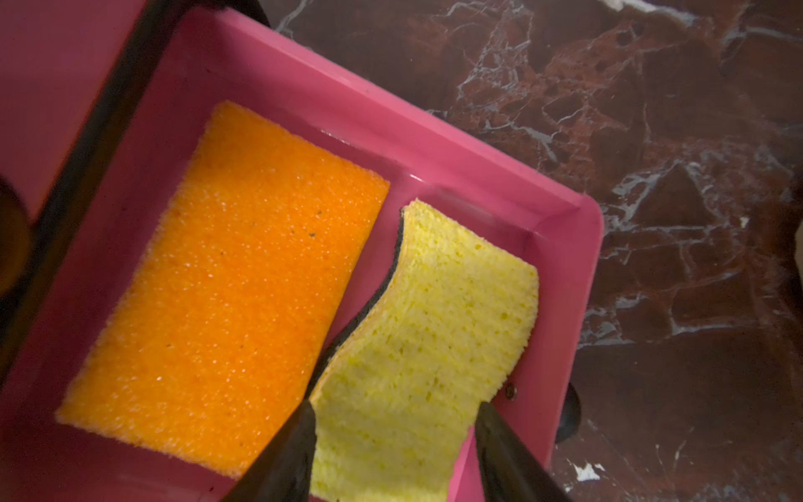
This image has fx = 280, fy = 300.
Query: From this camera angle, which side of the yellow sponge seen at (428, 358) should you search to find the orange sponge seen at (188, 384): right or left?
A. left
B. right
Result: A.
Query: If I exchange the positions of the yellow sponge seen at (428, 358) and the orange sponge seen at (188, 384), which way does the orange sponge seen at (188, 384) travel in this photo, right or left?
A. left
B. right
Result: B.
